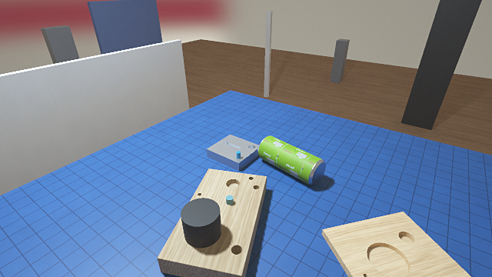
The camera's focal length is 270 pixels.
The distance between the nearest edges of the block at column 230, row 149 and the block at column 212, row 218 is 4.2 centimeters.
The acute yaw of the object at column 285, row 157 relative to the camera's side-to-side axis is 46°.
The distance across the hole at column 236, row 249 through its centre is 1.5 centimeters.
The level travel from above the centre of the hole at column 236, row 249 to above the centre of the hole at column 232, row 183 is 13.4 centimeters.
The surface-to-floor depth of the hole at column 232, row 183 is 0.9 centimeters.
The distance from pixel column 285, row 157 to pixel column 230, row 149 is 12.9 centimeters.
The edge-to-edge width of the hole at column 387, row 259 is 5.2 centimeters.
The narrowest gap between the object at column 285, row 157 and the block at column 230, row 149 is 1.0 centimeters.
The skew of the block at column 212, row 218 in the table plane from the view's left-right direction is 77°.
